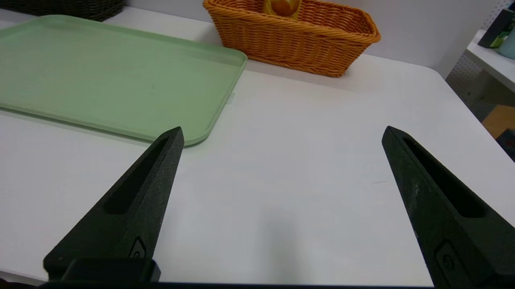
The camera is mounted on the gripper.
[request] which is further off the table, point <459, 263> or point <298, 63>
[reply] Point <459, 263> is higher.
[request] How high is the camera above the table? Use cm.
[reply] It's 20.1 cm up.
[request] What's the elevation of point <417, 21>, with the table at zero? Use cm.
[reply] It's 8.5 cm up.
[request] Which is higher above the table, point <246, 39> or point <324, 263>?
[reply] Point <246, 39> is higher.
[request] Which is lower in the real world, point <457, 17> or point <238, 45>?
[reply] Point <238, 45> is lower.
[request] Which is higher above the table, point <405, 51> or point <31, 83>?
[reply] It's point <405, 51>.
